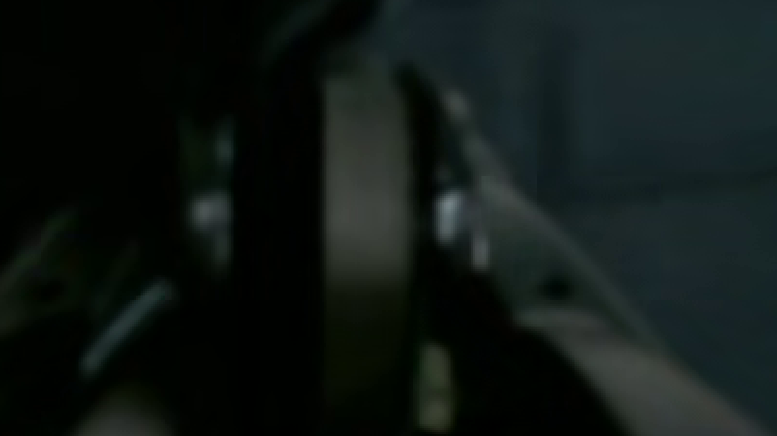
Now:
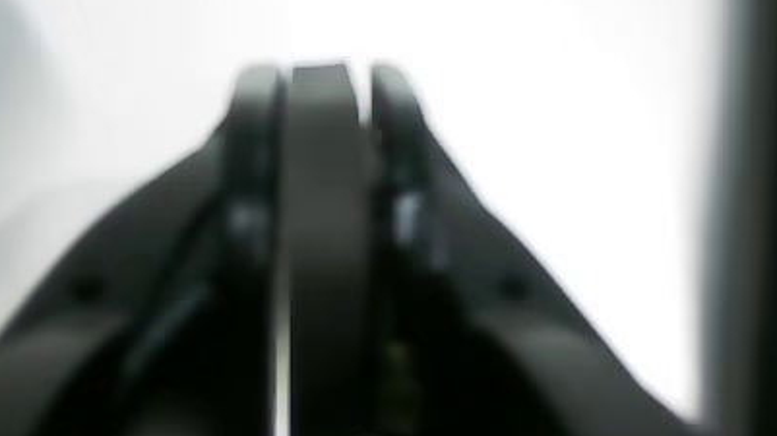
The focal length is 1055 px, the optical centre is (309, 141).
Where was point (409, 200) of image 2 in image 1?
on the gripper
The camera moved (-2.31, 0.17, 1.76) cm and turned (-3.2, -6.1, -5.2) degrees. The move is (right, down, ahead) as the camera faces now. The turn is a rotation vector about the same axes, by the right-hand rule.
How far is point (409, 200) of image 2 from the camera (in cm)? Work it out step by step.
Same point in image 1: it moves with the camera, so can't triangulate
Depth by eye ≈ 9.6 cm
